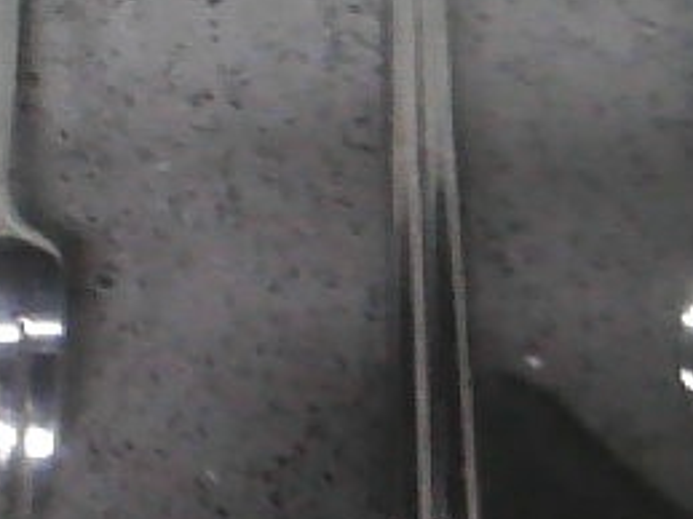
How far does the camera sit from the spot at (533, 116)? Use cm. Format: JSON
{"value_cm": 24.6}

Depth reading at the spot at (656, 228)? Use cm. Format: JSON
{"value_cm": 24.6}

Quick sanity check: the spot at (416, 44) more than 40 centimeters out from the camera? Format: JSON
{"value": false}

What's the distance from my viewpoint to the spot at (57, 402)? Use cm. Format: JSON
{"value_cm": 22.2}

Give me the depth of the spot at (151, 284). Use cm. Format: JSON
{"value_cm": 22.9}

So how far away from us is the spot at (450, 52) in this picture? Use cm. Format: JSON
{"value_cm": 24.6}

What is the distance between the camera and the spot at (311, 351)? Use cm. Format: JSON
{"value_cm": 23.1}

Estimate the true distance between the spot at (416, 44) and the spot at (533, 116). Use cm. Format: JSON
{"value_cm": 2.5}

